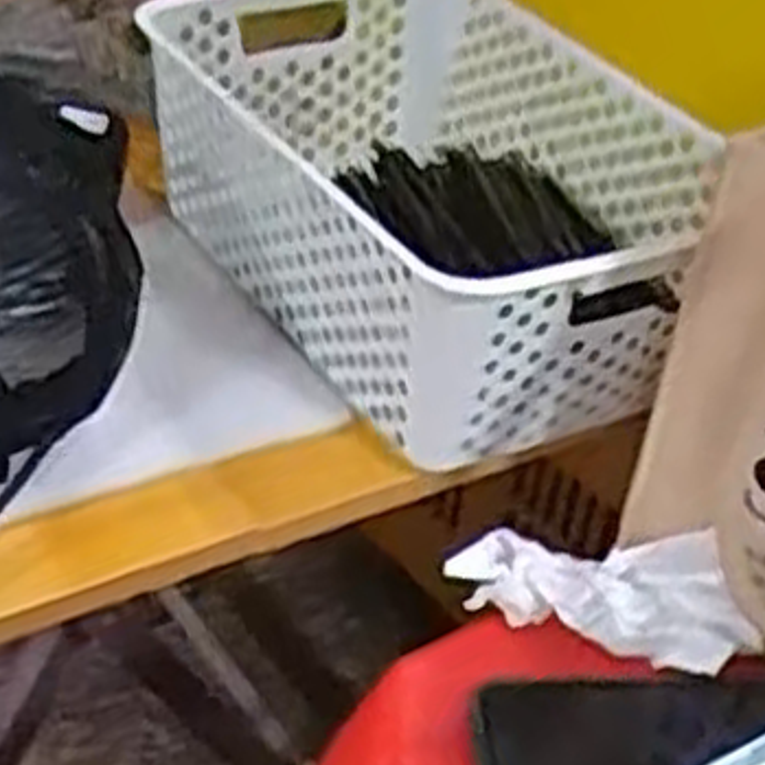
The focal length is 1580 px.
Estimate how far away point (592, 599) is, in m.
0.674
